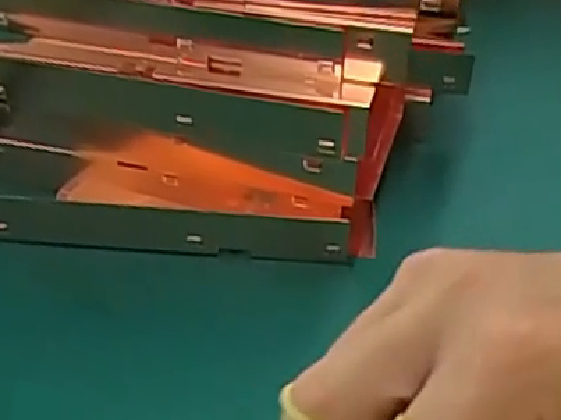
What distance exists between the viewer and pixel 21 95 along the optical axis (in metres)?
0.345

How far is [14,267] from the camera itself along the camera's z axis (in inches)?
13.58

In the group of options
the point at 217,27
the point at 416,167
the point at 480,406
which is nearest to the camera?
the point at 480,406

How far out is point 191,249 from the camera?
0.350 meters

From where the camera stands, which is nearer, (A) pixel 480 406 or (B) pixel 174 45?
(A) pixel 480 406

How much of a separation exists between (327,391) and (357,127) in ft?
0.511

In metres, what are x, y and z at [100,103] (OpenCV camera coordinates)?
(-0.072, -0.043, 0.337)

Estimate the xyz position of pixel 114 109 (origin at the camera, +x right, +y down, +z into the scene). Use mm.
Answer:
(-67, -41, 338)

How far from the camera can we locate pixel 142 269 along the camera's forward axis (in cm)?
35.1

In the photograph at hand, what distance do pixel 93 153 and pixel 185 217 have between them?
0.055m

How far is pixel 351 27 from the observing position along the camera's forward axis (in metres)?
0.315

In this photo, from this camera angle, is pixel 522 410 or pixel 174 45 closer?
pixel 522 410

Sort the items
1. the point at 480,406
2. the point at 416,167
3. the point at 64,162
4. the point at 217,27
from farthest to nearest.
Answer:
1. the point at 416,167
2. the point at 64,162
3. the point at 217,27
4. the point at 480,406

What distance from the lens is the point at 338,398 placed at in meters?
0.180

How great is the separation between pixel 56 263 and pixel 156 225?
4.5 cm

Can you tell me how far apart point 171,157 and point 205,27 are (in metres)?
0.058

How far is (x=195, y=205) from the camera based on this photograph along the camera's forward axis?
373mm

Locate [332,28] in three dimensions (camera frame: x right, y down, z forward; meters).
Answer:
(0.020, -0.069, 0.317)

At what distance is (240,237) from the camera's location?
34.3 cm

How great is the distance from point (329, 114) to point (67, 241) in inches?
4.86

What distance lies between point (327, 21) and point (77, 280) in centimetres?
14.7

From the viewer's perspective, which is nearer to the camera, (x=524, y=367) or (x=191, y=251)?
(x=524, y=367)

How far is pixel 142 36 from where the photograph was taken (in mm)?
344
